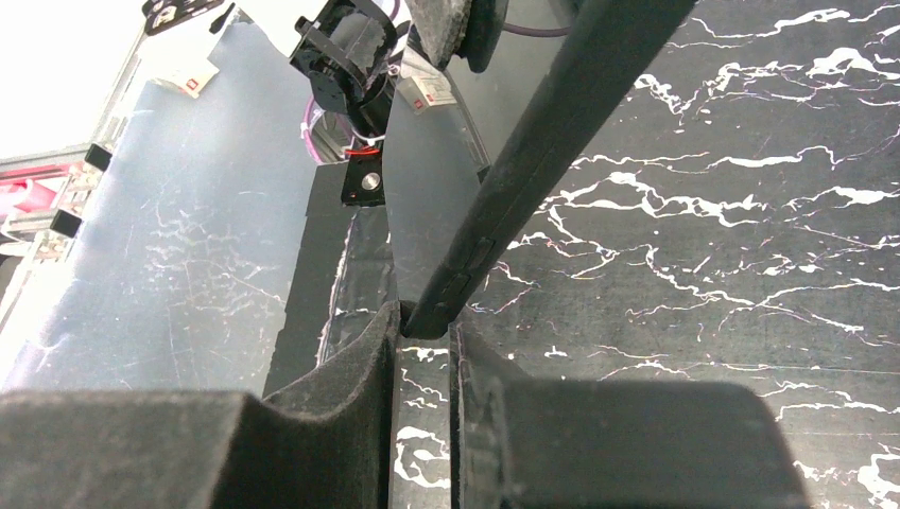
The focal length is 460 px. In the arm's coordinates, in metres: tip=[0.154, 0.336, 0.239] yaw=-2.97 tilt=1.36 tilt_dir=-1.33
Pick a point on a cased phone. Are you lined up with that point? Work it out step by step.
Cased phone: at (541, 138)
Spot straight below the gripper: (531, 415)
Error right in the image ~ 0.047 m
Error up in the image ~ -0.011 m, after correcting for the viewing angle (in raw pixels, the point is above the landing spot)
Image right, in the arm's axes = (cos(yaw), sin(yaw)) = (cos(-2.97), sin(-2.97)) = (-0.985, -0.171)
Image up, in the arm's axes = (-sin(yaw), cos(yaw)) = (0.171, -0.985)
Move = error right * image right + error up * image up = 0.047 * (-0.985, -0.171) + (-0.011) * (0.171, -0.985) = (-0.048, 0.003) m
New position = tip + move = (0.154, 0.336) + (-0.048, 0.003) = (0.106, 0.339) m
Distance to move = sqrt((-0.048)**2 + 0.003**2) = 0.048 m
Lined up (within 0.02 m)? 0.048 >= 0.02, so no
